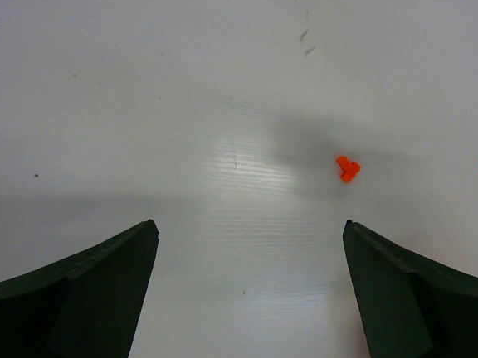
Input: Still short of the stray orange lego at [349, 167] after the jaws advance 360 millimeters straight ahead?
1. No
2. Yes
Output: 1.
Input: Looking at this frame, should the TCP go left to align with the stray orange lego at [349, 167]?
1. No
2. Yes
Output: 1.
